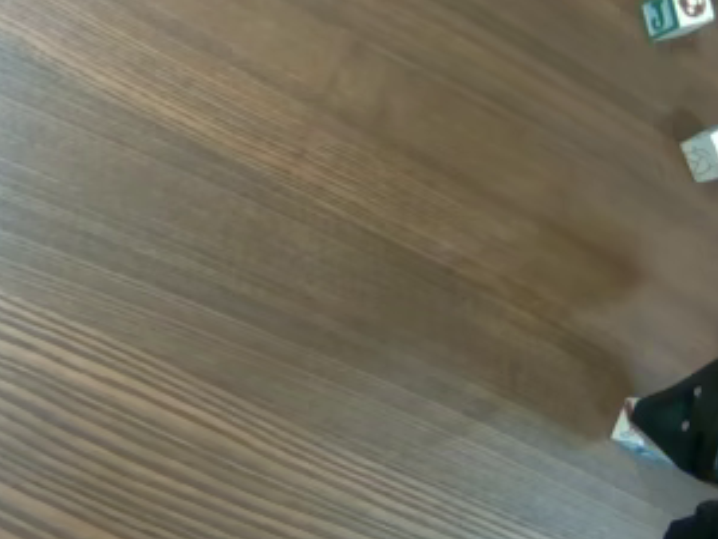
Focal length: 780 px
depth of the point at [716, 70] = 56.7 cm
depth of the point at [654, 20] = 54.2 cm
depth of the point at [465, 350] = 48.1 cm
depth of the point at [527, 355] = 49.5 cm
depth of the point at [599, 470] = 50.6 cm
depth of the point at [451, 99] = 49.1 cm
